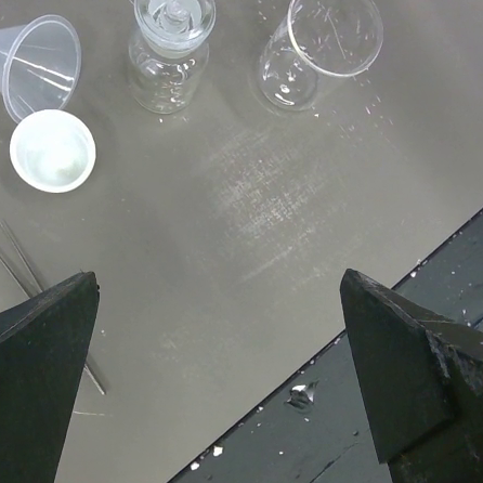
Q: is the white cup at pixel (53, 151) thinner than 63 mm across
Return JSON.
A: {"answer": true}
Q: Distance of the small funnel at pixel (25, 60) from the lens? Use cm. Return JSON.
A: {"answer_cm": 24.0}
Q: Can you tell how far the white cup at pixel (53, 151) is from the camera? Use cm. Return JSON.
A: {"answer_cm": 24.0}
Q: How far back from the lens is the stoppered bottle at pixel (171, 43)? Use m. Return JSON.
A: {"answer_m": 0.198}
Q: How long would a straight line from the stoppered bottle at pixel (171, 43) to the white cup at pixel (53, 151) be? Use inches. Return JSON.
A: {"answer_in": 3.7}
